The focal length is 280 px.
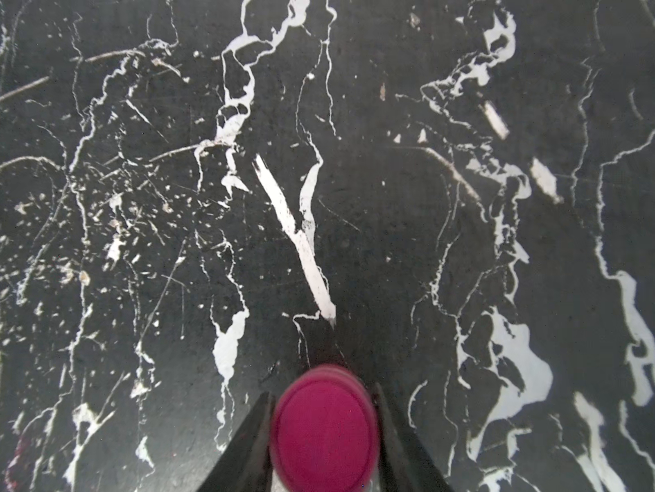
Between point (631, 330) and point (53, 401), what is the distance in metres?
0.250

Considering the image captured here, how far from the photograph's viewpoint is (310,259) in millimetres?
125

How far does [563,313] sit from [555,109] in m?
0.091

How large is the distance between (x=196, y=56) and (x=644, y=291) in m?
0.234

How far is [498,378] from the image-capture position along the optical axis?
117mm

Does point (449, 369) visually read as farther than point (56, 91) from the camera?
No

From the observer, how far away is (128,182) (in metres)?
0.131

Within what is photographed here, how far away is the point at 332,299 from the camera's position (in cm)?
12.2

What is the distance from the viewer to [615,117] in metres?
0.134

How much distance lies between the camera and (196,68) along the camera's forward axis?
14.0 centimetres

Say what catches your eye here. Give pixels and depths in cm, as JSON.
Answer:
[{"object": "round magenta lid", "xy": [326, 429], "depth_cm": 7.8}]

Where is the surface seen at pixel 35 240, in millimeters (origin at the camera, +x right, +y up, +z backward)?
(-135, 2, -127)

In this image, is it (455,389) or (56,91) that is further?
(56,91)

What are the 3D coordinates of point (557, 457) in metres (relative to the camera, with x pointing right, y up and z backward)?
(0.094, -0.081, -0.112)

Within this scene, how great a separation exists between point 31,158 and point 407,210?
18.2 centimetres

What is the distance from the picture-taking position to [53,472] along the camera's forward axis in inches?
4.41

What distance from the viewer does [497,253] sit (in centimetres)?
12.5
